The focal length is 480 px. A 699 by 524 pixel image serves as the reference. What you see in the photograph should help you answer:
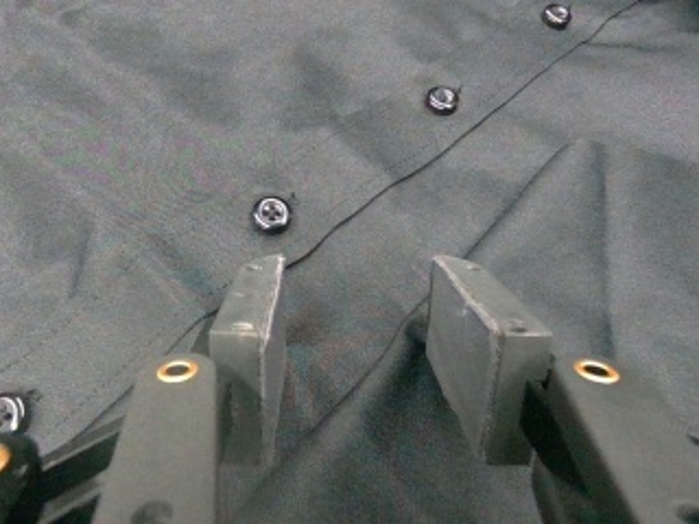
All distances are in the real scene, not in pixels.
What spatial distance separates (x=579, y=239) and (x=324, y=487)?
3.41 inches

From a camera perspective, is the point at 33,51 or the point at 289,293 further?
the point at 33,51

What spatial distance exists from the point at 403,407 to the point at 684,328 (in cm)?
6.7

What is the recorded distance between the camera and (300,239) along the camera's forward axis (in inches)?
4.71

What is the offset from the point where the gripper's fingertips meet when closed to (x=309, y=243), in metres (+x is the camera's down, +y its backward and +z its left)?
(-0.011, -0.006, 0.011)

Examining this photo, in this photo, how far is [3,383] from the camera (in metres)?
0.101

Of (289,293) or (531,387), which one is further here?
(289,293)

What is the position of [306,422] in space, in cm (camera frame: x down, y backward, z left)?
(3.3, -9.8, 0.9)

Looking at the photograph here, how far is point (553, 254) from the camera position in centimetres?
12.1

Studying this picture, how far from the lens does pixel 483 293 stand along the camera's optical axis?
0.253 feet

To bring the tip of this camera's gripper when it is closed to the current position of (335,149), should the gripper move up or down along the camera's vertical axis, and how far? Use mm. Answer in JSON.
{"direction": "up", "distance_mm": 39}

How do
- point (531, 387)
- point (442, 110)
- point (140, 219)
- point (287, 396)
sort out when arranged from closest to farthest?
point (531, 387) → point (287, 396) → point (140, 219) → point (442, 110)

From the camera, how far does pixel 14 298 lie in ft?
0.366

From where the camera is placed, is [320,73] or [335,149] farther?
[320,73]

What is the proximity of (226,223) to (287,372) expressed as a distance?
4.3cm

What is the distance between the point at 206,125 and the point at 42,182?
1.96 inches

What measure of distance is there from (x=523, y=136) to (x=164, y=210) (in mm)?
105

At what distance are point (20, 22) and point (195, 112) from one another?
0.092 meters

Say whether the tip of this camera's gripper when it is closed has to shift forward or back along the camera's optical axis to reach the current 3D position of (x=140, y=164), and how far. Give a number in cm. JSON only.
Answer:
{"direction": "forward", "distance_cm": 2.0}

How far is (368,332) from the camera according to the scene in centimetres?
10.9

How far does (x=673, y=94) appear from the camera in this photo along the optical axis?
0.508ft

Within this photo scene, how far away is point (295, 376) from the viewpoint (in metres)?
0.102

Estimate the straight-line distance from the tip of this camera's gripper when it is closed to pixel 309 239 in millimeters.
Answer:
18

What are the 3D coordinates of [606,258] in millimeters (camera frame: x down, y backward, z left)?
(-1, -121, -63)

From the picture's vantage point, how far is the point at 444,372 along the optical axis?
0.088 m

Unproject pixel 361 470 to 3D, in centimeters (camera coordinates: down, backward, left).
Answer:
(4.1, -9.4, -0.2)

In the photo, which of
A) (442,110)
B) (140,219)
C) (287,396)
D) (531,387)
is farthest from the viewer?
(442,110)
